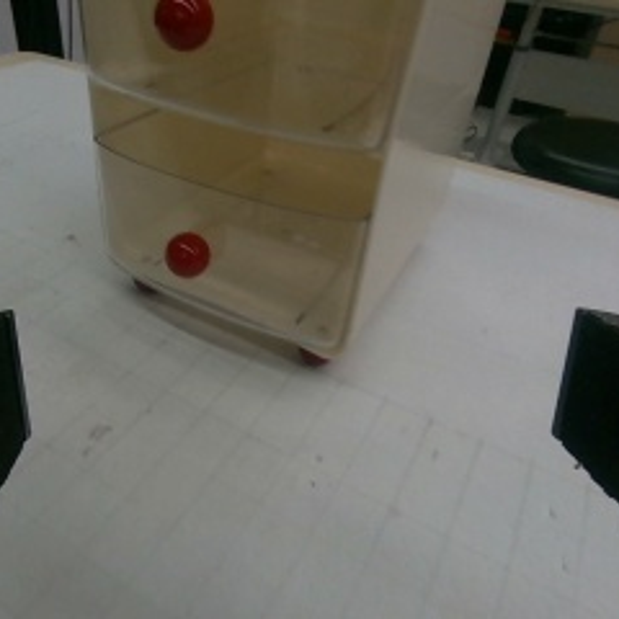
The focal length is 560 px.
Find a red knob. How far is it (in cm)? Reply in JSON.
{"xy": [186, 34], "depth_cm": 17.2}
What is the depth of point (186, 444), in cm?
20.8
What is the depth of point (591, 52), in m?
1.78
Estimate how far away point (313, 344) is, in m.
0.23
